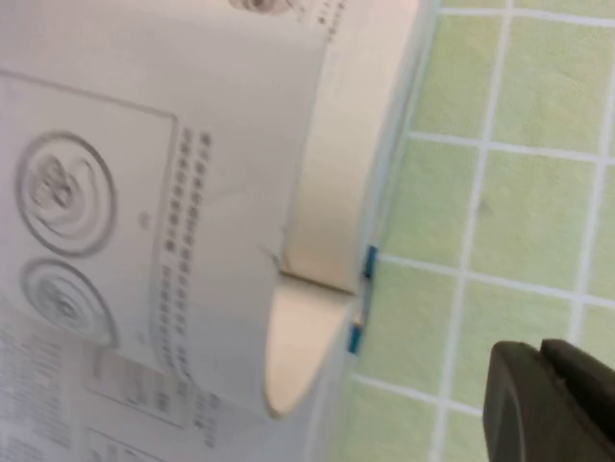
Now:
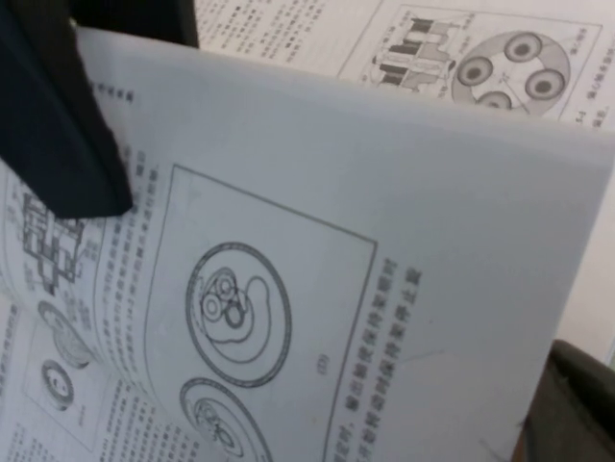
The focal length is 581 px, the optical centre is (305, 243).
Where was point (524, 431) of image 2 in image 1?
on the gripper
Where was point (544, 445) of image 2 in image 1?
on the gripper
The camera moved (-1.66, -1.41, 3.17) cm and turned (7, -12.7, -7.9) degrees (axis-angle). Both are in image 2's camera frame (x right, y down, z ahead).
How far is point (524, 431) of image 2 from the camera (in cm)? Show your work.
In image 1: it moves with the camera, so can't triangulate
Estimated depth ≈ 7.4 cm
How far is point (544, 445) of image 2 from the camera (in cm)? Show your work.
In image 1: it moves with the camera, so can't triangulate
Estimated depth ≈ 7.0 cm
